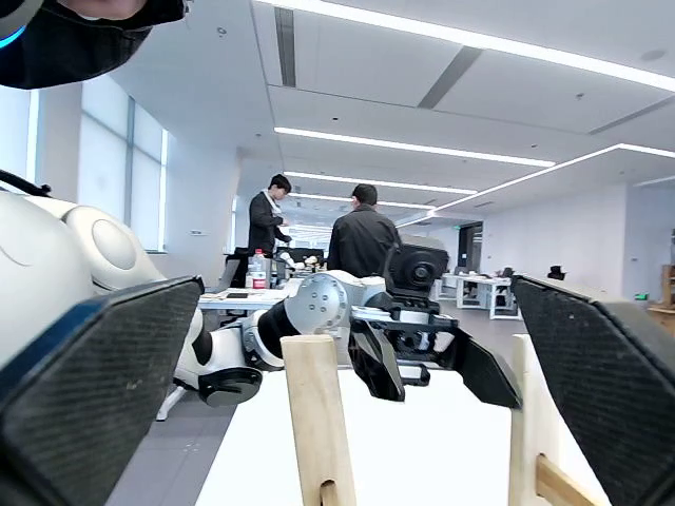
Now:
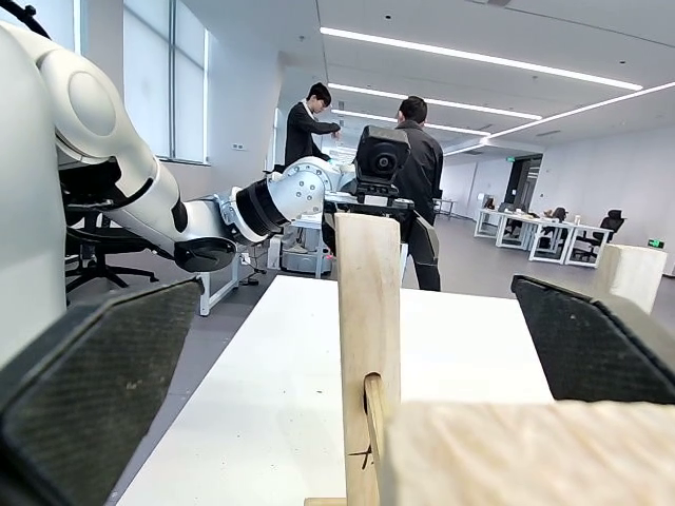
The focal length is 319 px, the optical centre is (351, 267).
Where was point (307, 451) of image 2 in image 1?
out of view
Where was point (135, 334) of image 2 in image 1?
on the gripper
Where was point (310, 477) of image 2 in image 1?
out of view
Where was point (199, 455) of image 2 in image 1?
out of view
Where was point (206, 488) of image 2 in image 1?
out of view
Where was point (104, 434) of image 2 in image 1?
on the gripper
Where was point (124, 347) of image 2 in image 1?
on the gripper
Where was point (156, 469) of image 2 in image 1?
out of view
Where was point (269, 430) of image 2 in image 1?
out of view
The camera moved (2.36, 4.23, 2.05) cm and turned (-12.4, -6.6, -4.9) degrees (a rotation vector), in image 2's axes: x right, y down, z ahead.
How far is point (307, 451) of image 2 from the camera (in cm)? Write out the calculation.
In image 1: out of view, so can't triangulate
Depth ≈ 31.0 cm
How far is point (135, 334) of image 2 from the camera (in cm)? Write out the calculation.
In image 1: it moves with the camera, so can't triangulate
Depth ≈ 6.7 cm
